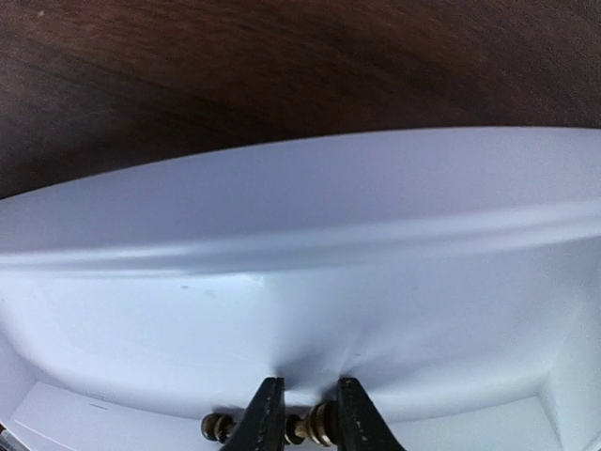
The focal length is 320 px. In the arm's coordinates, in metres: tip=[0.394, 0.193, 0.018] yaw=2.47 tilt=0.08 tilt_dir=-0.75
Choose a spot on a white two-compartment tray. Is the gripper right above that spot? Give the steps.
White two-compartment tray: at (420, 263)
Spot straight below the gripper: (310, 388)
Offset right in the picture ≈ 0.026 m
Offset up in the picture ≈ 0.049 m
Picture right, in the arm's axes = (cos(yaw), sin(yaw)) = (cos(2.47), sin(2.47)) = (-0.783, 0.622)
Picture up, in the arm's axes = (-sin(yaw), cos(yaw)) = (-0.622, -0.783)
Move = offset right × picture right + offset up × picture up = 0.026 × (-0.783, 0.622) + 0.049 × (-0.622, -0.783) = (-0.051, -0.022) m
Target = tip + move = (0.394, 0.193) + (-0.051, -0.022) = (0.343, 0.171) m
Distance to move = √((-0.051)² + (-0.022)²) = 0.056 m
Lined up (within 0.02 m)? 0.056 ≥ 0.02, so no
